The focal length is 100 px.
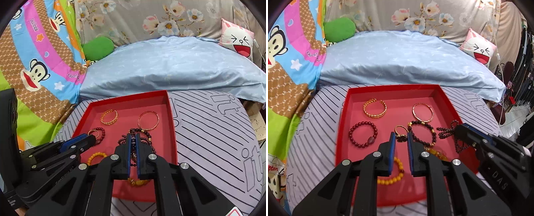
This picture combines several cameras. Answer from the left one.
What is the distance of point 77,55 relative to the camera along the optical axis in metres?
0.66

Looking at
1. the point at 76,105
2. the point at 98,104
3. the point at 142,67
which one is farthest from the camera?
the point at 76,105

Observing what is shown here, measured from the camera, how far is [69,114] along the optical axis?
1.447 feet

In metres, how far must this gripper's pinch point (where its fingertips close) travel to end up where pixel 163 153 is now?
0.10

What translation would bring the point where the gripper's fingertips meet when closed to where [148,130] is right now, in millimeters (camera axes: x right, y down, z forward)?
(33, 7, 109)

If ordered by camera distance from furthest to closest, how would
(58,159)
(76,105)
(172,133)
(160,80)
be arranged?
(76,105) → (160,80) → (172,133) → (58,159)

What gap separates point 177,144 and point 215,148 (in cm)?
8.8

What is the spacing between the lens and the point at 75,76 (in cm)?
55.5

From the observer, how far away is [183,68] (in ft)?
1.14

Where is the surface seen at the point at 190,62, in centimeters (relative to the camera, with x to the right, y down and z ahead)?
(25.3, -21.7, 36.8)

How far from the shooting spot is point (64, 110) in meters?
0.42

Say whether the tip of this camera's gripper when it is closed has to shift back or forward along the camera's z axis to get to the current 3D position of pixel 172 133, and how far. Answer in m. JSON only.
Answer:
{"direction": "forward", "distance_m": 0.058}

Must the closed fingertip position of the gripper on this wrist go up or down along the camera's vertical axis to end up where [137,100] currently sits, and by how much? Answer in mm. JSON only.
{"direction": "up", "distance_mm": 69}

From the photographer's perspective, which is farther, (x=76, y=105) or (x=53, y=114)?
(x=76, y=105)

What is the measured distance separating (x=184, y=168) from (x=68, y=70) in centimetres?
74.6

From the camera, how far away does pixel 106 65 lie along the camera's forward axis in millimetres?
639

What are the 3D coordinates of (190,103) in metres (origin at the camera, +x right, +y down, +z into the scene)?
(0.160, -0.024, 0.257)

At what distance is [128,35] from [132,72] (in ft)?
2.58

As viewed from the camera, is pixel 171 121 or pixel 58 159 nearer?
pixel 58 159

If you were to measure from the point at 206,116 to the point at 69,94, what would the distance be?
0.59 m

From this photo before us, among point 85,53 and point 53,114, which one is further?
point 85,53

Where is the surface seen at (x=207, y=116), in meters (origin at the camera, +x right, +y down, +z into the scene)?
(0.185, 0.011, 0.211)

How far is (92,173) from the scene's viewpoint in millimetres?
60

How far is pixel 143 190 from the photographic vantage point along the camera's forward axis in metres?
0.15

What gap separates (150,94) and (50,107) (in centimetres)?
48.2

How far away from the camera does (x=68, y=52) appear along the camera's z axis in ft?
1.82

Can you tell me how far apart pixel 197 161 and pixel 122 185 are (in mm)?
151
